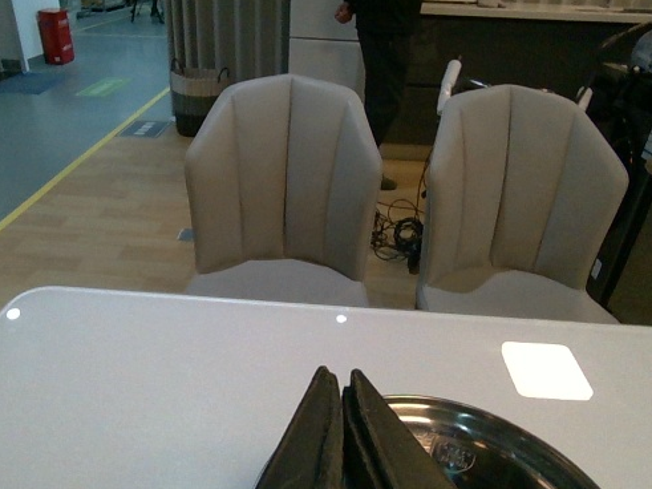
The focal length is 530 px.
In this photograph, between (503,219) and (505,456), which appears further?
(503,219)

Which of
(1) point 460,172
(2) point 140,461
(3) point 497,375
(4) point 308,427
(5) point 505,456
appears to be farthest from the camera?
(1) point 460,172

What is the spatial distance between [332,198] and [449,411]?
1.031 meters

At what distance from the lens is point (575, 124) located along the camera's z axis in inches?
53.47

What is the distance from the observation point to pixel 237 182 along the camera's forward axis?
55.34 inches

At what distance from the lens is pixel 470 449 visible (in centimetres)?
39.4

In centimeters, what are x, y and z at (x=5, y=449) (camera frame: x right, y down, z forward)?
(-32.9, 21.0, 51.0)

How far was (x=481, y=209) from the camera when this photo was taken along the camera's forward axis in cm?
141.8

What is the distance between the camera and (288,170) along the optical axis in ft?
4.665

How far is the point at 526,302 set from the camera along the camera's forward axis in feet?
4.474

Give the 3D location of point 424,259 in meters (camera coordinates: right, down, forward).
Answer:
(0.256, 0.041, 1.412)

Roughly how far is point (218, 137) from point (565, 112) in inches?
33.96

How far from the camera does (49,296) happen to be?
29.80 inches

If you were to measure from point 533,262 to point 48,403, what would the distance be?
4.189ft

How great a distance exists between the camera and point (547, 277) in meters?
1.468

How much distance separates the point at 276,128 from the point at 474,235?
0.596m

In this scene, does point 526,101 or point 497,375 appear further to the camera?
point 526,101

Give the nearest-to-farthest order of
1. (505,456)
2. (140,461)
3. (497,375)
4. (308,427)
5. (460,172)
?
(308,427) → (505,456) → (140,461) → (497,375) → (460,172)

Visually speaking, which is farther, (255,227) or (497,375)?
(255,227)

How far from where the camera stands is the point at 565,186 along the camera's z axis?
1385 millimetres

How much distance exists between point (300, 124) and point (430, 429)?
42.93 inches

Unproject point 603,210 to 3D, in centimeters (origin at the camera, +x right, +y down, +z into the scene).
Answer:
(67.3, -8.1, 133.5)

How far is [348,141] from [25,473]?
3.388 feet
